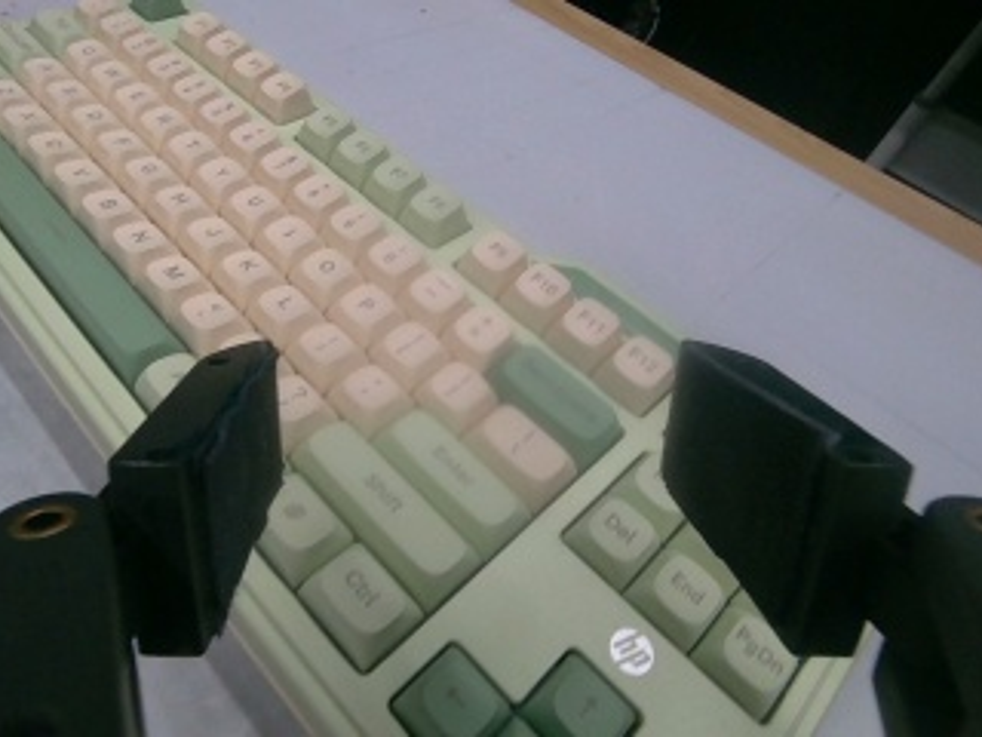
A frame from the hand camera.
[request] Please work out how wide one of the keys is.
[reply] Just about 15 mm.
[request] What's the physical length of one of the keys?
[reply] Roughly 40 mm.
